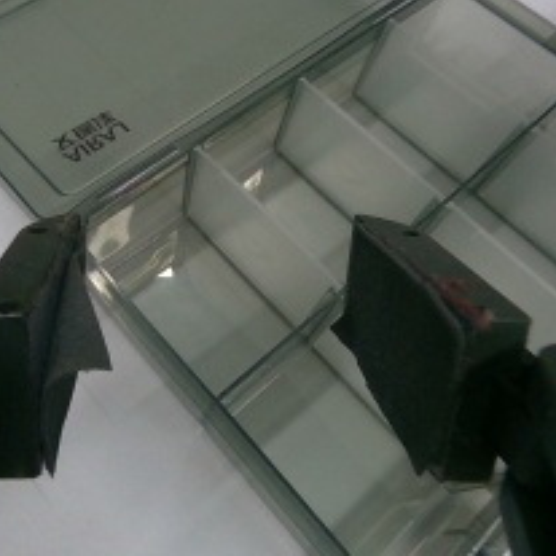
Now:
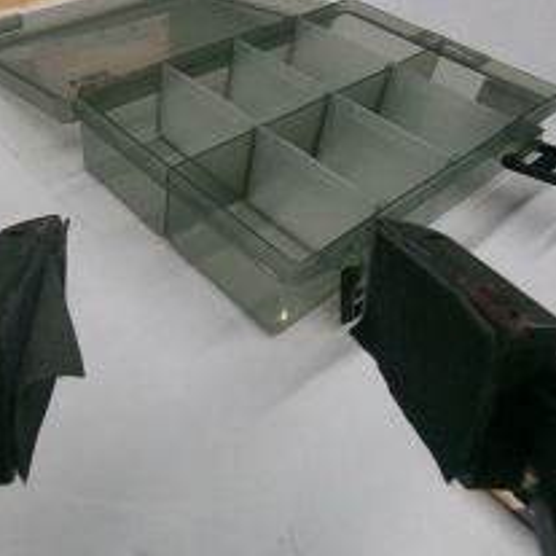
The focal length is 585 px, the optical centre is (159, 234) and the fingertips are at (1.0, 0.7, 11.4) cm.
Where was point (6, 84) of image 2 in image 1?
out of view
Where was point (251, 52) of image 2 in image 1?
[320, 103]
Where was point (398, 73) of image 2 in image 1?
[532, 140]
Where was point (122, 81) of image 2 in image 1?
[140, 183]
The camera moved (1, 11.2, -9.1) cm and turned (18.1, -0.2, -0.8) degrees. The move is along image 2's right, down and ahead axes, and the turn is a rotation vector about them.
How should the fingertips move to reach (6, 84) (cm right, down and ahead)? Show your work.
In image 1: out of view, so can't triangulate
Depth by eye: about 31.1 cm
Right of the camera = (x - centre x) * depth / focal length = (6 - 159) * 31.1 / 585 = -8.1 cm
Down from the camera = (y - centre y) * depth / focal length = (84 - 234) * 31.1 / 585 = -8.0 cm
From the fingertips = (right, down, depth) - fingertips = (-8.1, -8.0, 31.1) - (1.0, 0.7, 11.4) = (-9.1, -8.7, 19.7) cm
Between the fingers? no
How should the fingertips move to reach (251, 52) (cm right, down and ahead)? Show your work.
In image 1: (320, 103)
Lens distortion: small
Corrected for the turn = (320, 103) rotated by (-18.1, 0.2, 0.8) degrees = (320, 292)
Parallax in y = 292 - 52 = 240 px
Pixels from centre = 292 - 234 = 58 px
Depth = (focal length * move down - pixels from centre * move ahead) / parallax = (585 * 11.2 - 58 * (-9.1)) / 240 = (6552 - (-527.8)) / 240 = 7079.8 / 240 = 29.5 cm
Right of the camera = (x - centre x) * depth / focal length = (251 - 159) * 29.5 / 585 = 4.6 cm
Down from the camera = (y - centre y) * depth / focal length = (52 - 234) * 29.5 / 585 = -9.2 cm
From the fingertips = (right, down, depth) - fingertips = (4.6, -9.2, 29.5) - (1.0, 0.7, 11.4) = (3.6, -9.9, 18.1) cm
Between the fingers? no
